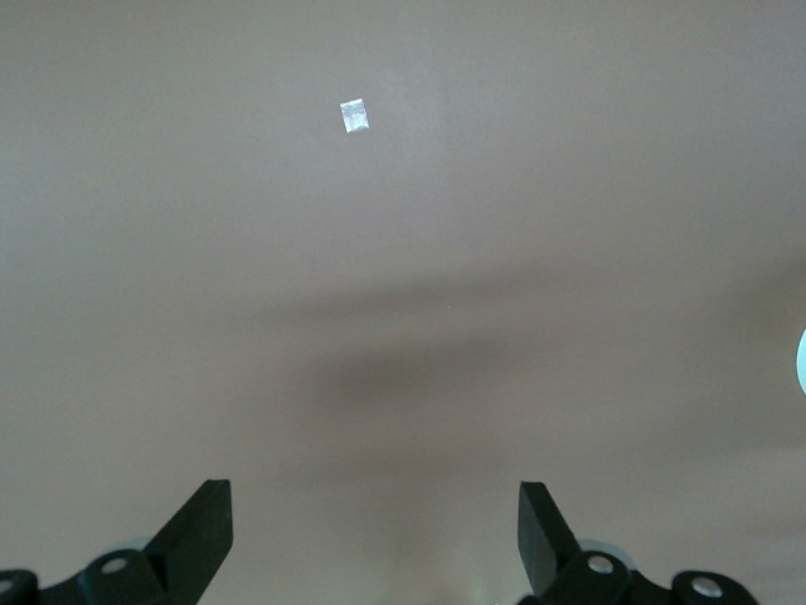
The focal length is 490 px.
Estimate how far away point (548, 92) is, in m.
0.49
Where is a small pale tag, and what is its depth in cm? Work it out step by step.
Position in the image: (355, 116)
Opposite edges: (351, 101), (358, 130)
Apparent size = √((358 − 351)² + (130 − 101)²) = 30 px
True size ≈ 3.0 cm
Distance = focal length × true size ÷ apparent size = 490 × 3.0 ÷ 30 = 49.0 cm
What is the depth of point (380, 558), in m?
0.63
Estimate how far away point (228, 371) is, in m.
0.56
